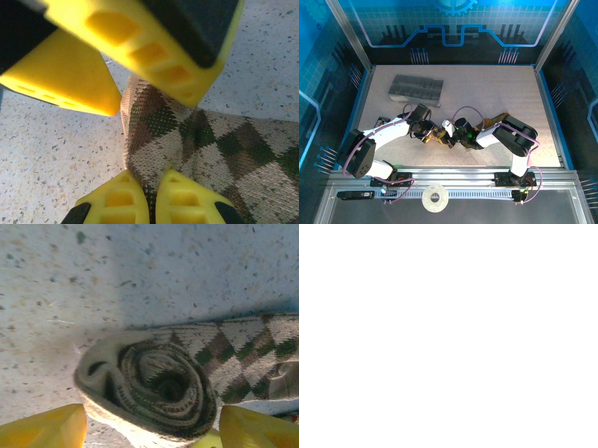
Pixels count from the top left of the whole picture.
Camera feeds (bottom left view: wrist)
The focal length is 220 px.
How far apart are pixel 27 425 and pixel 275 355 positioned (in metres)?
0.139

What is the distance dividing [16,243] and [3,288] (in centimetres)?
1.7

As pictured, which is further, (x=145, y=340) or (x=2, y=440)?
(x=145, y=340)

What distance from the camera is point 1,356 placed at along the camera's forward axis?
3.64 inches

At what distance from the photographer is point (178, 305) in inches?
4.39

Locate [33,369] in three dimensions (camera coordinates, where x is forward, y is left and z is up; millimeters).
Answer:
(102, 53, -16)

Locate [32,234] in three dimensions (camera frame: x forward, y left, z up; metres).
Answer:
(0.073, 0.039, 0.034)

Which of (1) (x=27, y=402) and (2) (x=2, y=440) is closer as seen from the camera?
(2) (x=2, y=440)

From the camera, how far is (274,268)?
121 millimetres

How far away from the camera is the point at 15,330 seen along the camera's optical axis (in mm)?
89

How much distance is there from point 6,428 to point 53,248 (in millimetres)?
62

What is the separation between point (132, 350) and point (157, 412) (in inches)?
1.12

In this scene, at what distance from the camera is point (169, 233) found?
0.295ft

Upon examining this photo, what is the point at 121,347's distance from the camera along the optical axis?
98 mm

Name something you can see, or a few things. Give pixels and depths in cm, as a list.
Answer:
- beige-and-brown checkered sock (160, 381): 9.6 cm

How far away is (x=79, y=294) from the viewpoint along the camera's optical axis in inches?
3.54

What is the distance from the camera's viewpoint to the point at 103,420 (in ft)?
0.294
